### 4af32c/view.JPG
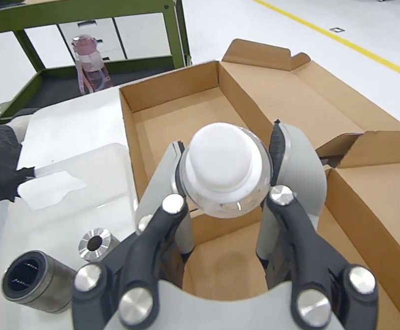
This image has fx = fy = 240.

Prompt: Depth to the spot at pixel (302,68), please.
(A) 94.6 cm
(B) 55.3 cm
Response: B

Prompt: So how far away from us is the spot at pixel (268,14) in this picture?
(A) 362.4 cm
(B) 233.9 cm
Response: B

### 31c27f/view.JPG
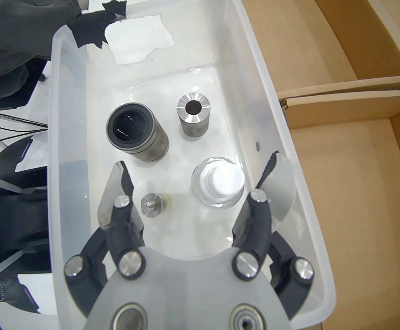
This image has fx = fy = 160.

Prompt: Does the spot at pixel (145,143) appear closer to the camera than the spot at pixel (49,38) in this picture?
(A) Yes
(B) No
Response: A

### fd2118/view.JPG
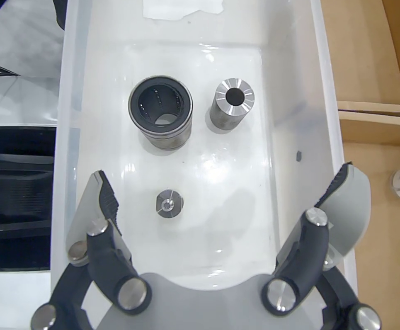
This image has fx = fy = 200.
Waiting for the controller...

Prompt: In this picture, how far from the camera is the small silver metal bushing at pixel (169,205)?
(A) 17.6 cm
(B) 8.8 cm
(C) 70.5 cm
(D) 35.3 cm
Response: A

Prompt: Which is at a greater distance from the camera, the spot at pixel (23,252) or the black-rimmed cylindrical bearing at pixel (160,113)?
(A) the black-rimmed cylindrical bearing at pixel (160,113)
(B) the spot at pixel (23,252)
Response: B

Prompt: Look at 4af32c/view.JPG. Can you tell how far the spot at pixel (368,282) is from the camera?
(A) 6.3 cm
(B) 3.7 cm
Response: A

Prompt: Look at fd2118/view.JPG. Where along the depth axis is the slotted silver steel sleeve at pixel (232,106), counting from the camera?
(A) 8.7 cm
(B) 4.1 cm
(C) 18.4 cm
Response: C

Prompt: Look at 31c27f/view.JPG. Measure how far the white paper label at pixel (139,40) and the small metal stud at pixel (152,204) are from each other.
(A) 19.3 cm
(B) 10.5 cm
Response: A

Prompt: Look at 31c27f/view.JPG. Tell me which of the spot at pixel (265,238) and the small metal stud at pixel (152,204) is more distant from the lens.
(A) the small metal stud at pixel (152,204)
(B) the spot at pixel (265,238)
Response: A

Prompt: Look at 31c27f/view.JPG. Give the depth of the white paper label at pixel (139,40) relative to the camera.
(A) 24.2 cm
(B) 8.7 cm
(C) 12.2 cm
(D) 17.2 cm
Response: D

